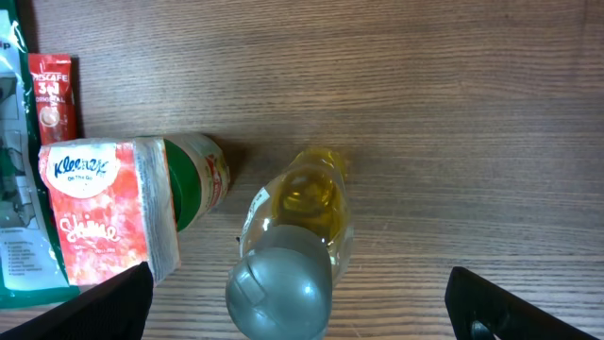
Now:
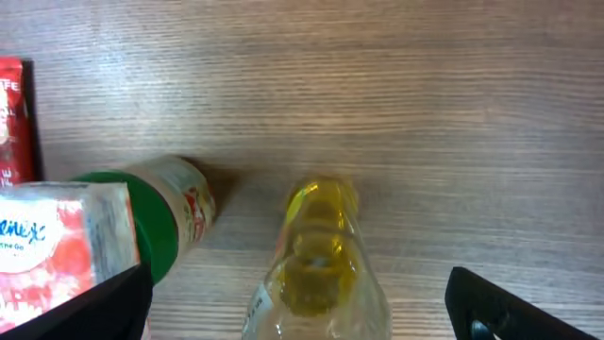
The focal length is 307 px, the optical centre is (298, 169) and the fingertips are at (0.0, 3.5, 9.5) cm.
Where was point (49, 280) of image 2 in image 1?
[110, 202]
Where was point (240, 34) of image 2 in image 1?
[249, 27]
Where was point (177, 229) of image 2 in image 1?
[200, 182]
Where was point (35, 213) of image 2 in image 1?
[100, 153]
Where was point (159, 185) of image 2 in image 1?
[186, 148]
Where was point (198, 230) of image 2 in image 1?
[217, 190]
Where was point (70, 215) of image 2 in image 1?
[125, 153]
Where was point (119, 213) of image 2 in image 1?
[158, 158]
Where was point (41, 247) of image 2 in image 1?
[105, 178]
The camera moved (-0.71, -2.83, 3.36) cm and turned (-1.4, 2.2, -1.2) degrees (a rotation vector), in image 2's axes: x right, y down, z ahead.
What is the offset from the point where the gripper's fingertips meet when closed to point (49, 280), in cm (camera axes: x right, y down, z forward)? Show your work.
Match in image 1: (110, 202)
Lens distortion: small
With the camera's turn undone = (110, 202) rotated by (1.4, -2.2, 1.2) degrees = (93, 191)
Shift in y = 191 − 280 = -89 px
Pixels from centre = 191 − 169 = 22 px
Depth = (focal length × move down − pixels from centre × move ahead) / shift = (307 × (-2.83) − 22 × 3.36) / (-89) = (-868.81 − 73.92) / (-89) = -942.73 / (-89) = 10.6 cm
Right of the camera = (x − centre x) × depth / focal length = (49 − 298) × 10.6 / 307 = -8.6 cm
Down from the camera = (y − centre y) × depth / focal length = (280 − 169) × 10.6 / 307 = 3.8 cm
From the fingertips = (right, down, depth) − fingertips = (-8.6, 3.8, 10.6) − (0.0, 3.5, 9.5) = (-8.6, 0.3, 1.1) cm
Would closing now pinch that exact spot? no
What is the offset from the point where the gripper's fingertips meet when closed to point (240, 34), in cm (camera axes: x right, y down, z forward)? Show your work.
Match in image 1: (249, 27)
Lens distortion: small
With the camera's turn undone = (249, 27) rotated by (1.4, -2.2, 1.2) degrees = (239, 16)
Shift in y = 16 − 34 = -18 px
Pixels from centre = 16 − 169 = -153 px
Depth = (focal length × move down − pixels from centre × move ahead) / shift = (307 × (-2.83) − (-153) × 3.36) / (-18) = (-868.81 − (-514.08)) / (-18) = -354.73 / (-18) = 19.7 cm
Right of the camera = (x − centre x) × depth / focal length = (240 − 298) × 19.7 / 307 = -3.7 cm
Down from the camera = (y − centre y) × depth / focal length = (34 − 169) × 19.7 / 307 = -8.7 cm
From the fingertips = (right, down, depth) − fingertips = (-3.7, -8.7, 19.7) − (0.0, 3.5, 9.5) = (-3.7, -12.2, 10.2) cm
Would closing now pinch that exact spot? no
